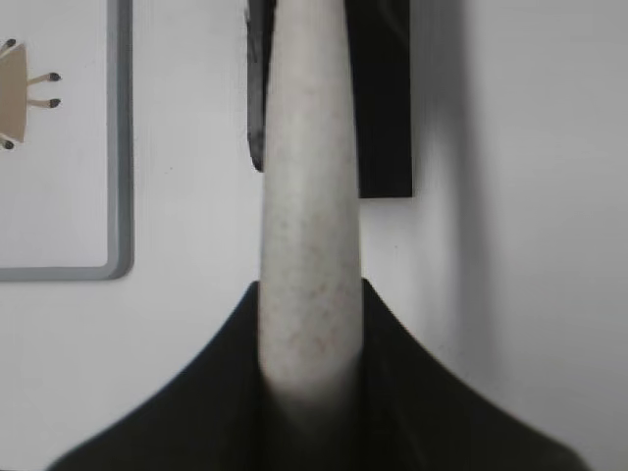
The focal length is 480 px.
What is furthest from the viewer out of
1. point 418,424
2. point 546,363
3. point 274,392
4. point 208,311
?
point 208,311

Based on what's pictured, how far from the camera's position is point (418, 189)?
0.26m

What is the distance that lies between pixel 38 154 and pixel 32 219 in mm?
39

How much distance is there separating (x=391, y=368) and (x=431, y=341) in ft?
0.60

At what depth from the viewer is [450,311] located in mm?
250

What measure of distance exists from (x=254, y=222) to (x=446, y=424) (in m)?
0.21

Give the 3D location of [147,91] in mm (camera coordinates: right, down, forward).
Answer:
(-99, -74, 284)

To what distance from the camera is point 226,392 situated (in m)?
0.07

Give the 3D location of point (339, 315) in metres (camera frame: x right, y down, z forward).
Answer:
(0.004, 0.018, 0.089)

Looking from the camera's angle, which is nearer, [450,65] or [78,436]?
[450,65]

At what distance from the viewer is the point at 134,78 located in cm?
28.6

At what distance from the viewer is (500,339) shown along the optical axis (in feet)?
0.80

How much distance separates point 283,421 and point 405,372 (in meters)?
0.03

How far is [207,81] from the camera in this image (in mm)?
278

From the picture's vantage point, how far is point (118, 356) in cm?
28.3

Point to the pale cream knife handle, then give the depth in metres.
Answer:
(306, 236), 0.089 metres

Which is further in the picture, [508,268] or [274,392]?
[508,268]

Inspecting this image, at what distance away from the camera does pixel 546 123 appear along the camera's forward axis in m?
0.24
